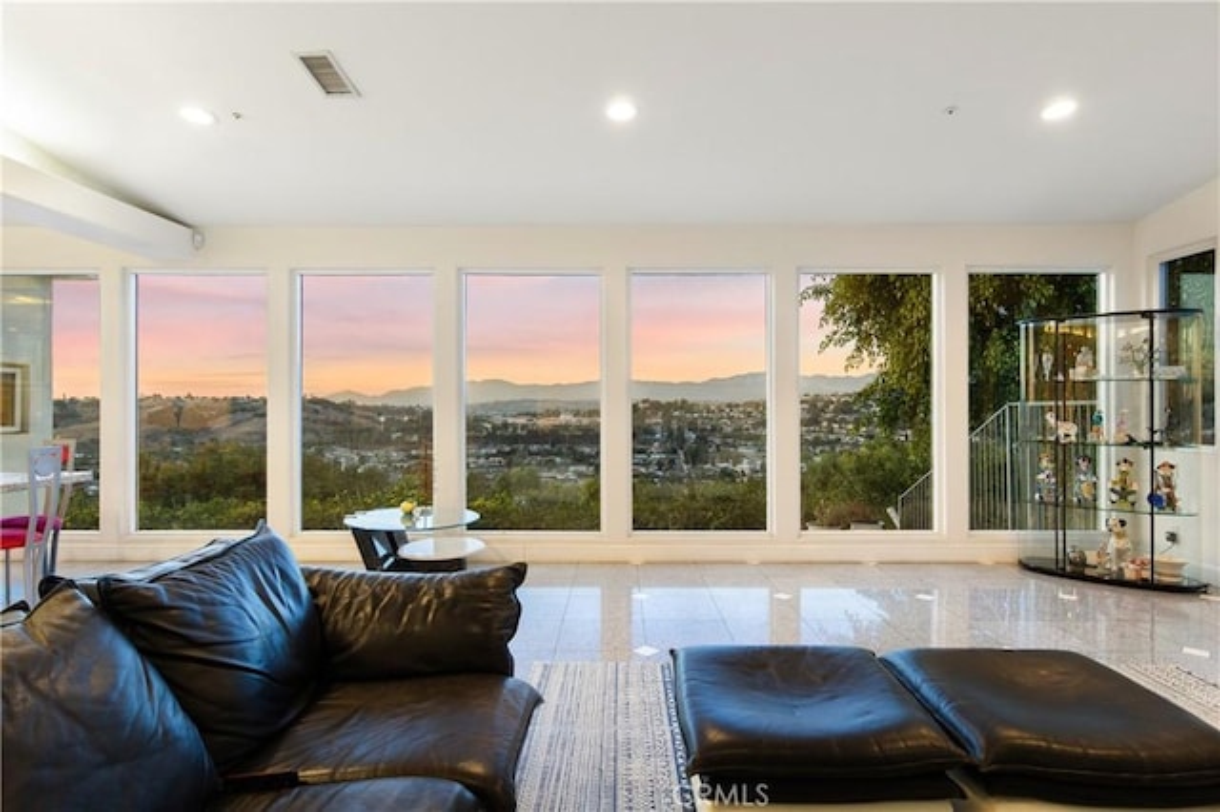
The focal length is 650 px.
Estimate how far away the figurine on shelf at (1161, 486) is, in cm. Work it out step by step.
Edges: (1163, 460), (1163, 511)
True span ≈ 35.8 cm
Span in pixels = 511 - 460 = 51 px
Depth = focal length * true span / span in pixels = 650 * 35.8 / 51 = 456.3 cm
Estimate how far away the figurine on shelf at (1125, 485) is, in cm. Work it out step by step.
Edges: (1126, 457), (1123, 507)
True span ≈ 36.6 cm
Span in pixels = sqrt((1126 - 1123)^2 + (507 - 457)^2) = 50 px
Depth = focal length * true span / span in pixels = 650 * 36.6 / 50 = 475.8 cm
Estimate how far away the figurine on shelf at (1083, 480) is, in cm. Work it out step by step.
Edges: (1086, 454), (1084, 506)
True span ≈ 39.5 cm
Span in pixels = sqrt((1086 - 1084)^2 + (506 - 454)^2) = 52 px
Depth = focal length * true span / span in pixels = 650 * 39.5 / 52 = 493.8 cm
